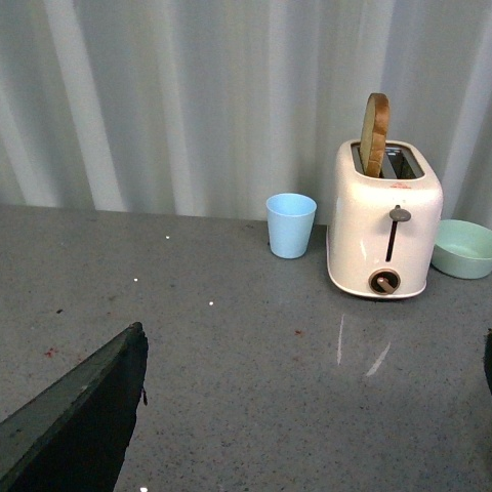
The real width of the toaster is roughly 13.2 cm.
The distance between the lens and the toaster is 48.8 cm.
